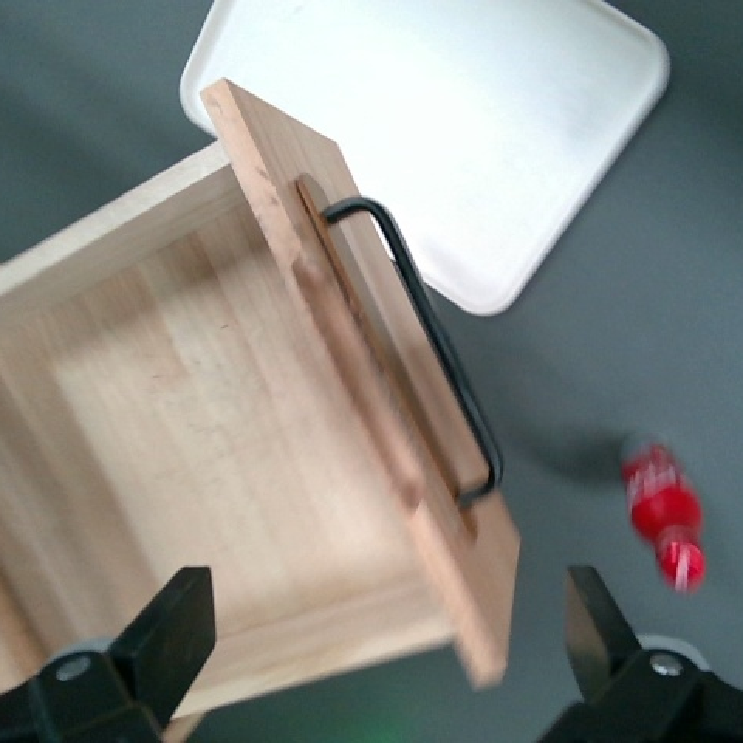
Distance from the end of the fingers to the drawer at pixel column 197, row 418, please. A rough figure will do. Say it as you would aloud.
Twenty-six centimetres

